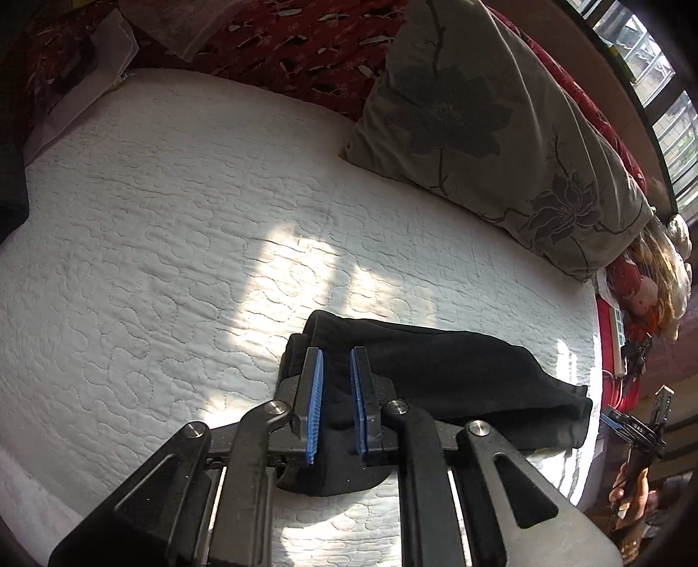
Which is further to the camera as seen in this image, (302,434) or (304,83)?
(304,83)

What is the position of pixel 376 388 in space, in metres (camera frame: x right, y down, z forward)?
(0.013, 0.034, 0.083)

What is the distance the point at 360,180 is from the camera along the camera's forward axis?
29.7 cm

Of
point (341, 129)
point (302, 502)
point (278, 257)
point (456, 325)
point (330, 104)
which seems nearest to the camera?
point (302, 502)

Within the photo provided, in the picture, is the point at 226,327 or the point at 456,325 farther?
the point at 456,325

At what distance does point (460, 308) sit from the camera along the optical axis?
10.53 inches

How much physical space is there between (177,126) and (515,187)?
1.529 feet

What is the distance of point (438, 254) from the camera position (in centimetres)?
29.0

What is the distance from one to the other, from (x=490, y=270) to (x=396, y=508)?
0.30 metres

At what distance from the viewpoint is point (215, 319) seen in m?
0.19

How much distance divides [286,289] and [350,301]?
5.6cm

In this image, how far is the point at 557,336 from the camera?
335mm

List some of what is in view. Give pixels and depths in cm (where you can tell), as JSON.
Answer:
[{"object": "grey floral pillow", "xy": [493, 130], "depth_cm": 25.5}, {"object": "black pants", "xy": [441, 379]}, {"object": "red patterned blanket", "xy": [305, 39]}, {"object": "white quilted mattress", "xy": [174, 261], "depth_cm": 19.2}]

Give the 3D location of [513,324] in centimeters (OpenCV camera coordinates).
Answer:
(23.3, 5.0, 29.3)

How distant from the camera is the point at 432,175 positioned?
0.30m

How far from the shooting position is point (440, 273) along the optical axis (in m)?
0.28

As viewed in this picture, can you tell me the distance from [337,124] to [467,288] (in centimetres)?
28.9

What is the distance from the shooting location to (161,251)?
0.19m
